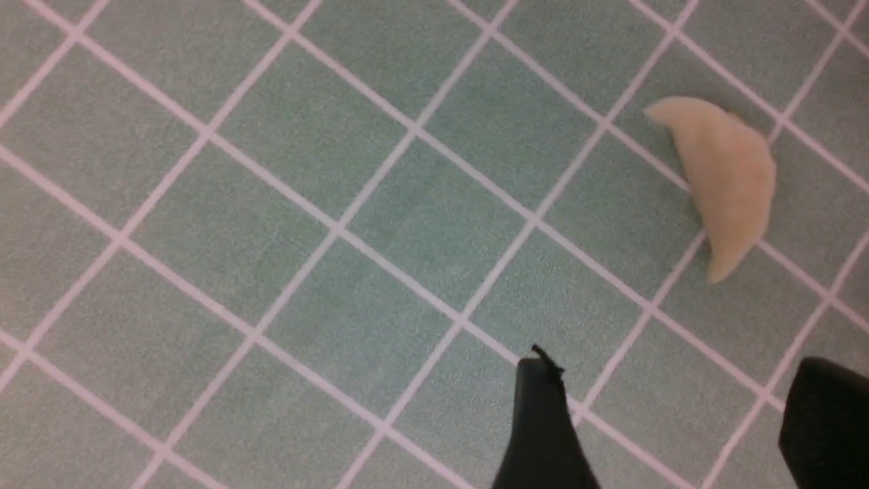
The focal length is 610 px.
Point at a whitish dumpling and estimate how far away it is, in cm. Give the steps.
Pixel: (728, 165)
Edges: (695, 99), (751, 247)
Span in the image = sqrt((751 - 695)**2 + (247 - 99)**2) = 158 px
True span ~ 5.1 cm
Depth = focal length * true span / span in the image = 610 * 5.1 / 158 = 19.7 cm
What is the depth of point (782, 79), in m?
0.209
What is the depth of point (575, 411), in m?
0.194
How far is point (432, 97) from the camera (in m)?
0.194
